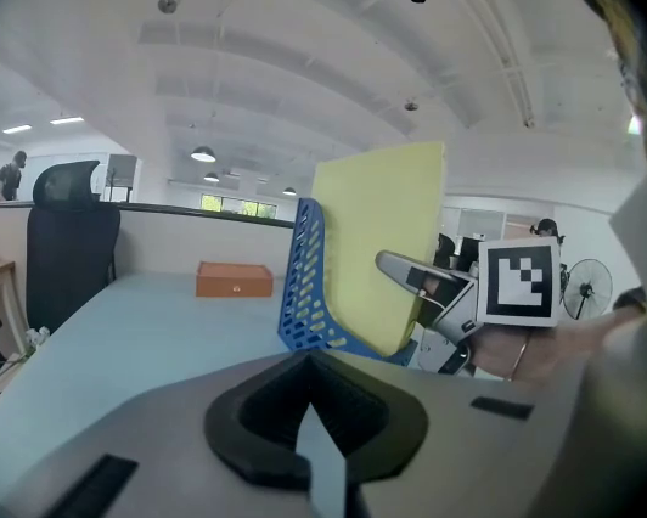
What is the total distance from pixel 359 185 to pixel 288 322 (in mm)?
291

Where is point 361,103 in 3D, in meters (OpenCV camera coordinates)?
(0.820, -3.042, 2.954)

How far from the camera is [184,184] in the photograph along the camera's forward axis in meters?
4.547

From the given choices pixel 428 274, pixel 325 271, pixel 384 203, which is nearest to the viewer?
pixel 428 274

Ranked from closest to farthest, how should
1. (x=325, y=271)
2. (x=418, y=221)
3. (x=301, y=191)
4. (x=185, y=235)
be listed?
(x=418, y=221) < (x=325, y=271) < (x=185, y=235) < (x=301, y=191)

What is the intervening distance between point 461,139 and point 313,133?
130.23 inches

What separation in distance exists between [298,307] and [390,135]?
4.854 m

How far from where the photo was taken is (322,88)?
8.732 feet

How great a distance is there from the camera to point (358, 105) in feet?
9.825

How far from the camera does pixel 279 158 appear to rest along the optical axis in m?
5.214

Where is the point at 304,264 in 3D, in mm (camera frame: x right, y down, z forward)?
(-34, 10, 334)

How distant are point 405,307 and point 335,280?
0.358 feet

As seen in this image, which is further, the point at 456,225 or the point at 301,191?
the point at 301,191

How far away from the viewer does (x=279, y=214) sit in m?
6.215

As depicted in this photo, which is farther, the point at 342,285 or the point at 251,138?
the point at 251,138

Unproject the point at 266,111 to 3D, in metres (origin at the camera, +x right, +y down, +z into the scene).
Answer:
(-1.186, -3.292, 3.265)

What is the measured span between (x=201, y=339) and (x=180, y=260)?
434 mm

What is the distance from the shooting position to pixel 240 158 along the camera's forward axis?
5.102 metres

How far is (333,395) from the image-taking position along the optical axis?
0.083m

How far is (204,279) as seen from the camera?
481mm

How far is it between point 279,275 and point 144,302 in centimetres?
53.5

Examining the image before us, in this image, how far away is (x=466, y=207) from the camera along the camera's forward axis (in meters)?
4.023
